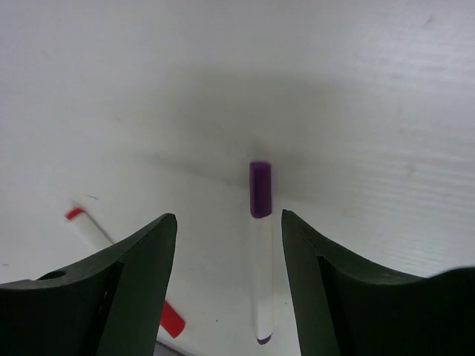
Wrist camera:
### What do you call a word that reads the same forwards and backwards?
A word that reads the same forwards and backwards is called a palindrome.

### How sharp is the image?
Slightly blurry and low resolution

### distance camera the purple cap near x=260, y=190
16.5 cm or so.

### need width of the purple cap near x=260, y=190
I'd put it at 1.2 cm.

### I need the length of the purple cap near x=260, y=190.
I'd say 3.2 cm.

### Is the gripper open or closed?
The gripper is open, with a gap between its two black fingers.

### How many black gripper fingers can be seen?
Two black gripper fingers can be seen.

